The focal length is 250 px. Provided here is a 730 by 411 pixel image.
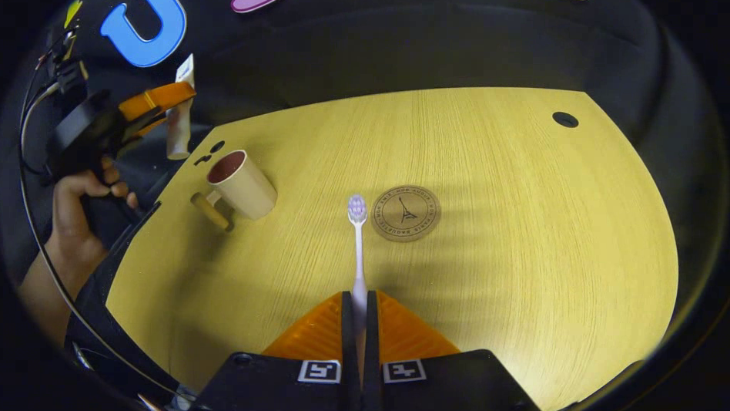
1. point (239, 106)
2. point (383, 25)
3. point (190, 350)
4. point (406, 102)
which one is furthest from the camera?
point (239, 106)

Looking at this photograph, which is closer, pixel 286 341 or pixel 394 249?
pixel 286 341

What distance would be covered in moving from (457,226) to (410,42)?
382 millimetres

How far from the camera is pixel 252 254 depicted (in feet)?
1.15

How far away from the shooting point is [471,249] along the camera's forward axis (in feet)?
0.90

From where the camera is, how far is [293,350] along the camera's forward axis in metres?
0.08

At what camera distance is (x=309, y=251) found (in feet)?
1.09

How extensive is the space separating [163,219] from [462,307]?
66.9 centimetres

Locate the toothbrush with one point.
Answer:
[358, 243]

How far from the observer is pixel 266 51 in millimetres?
392

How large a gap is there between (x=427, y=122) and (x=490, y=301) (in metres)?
0.37

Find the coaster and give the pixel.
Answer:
(406, 213)

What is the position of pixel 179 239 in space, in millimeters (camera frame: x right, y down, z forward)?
(-393, 91, 416)

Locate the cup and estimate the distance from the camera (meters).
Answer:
(242, 185), 0.337 meters

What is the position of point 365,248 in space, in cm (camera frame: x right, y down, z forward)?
(0.1, 6.4, 31.7)

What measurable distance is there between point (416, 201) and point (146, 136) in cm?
89.8

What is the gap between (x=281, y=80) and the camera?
0.48m

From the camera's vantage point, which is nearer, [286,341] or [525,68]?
[286,341]

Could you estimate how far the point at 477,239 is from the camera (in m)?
0.28

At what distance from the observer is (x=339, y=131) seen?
500 mm
